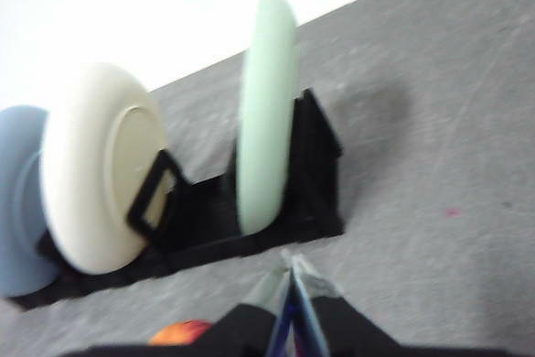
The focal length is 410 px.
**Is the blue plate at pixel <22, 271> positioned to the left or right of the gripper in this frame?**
left

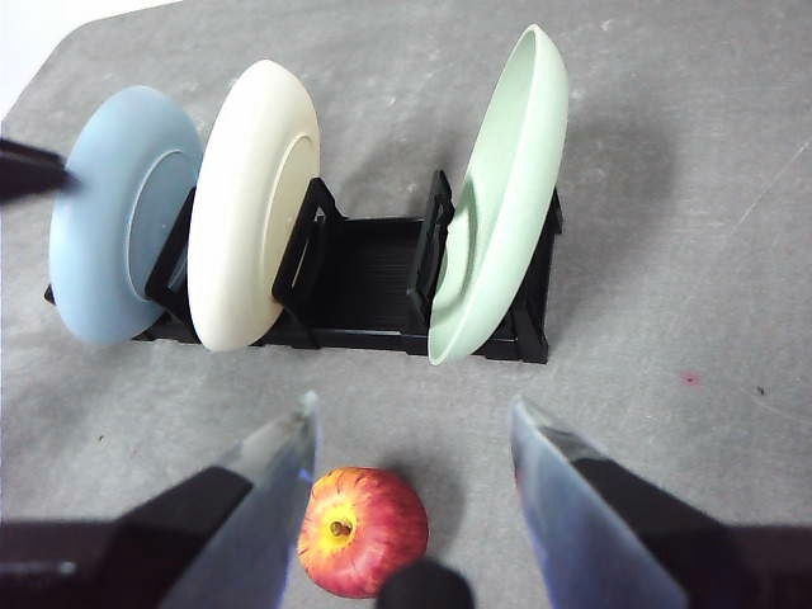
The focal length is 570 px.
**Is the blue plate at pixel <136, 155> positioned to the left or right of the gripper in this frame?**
left

